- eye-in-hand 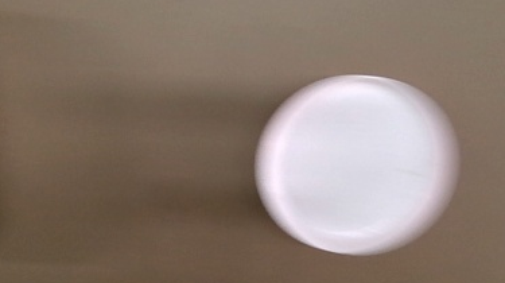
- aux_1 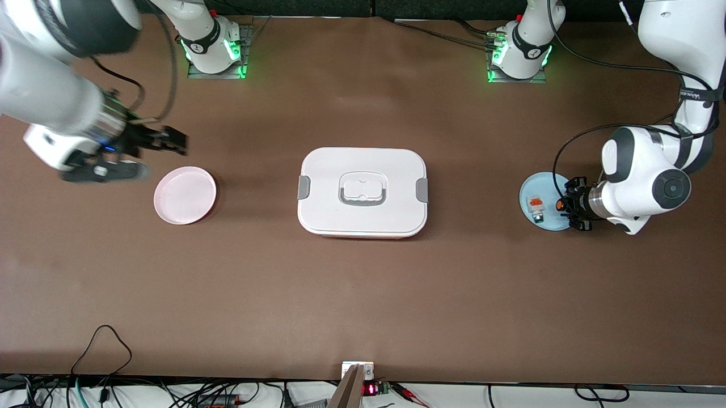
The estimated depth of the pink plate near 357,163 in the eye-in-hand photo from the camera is 0.54 metres.
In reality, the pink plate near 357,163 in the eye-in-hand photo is 0.21 metres wide.
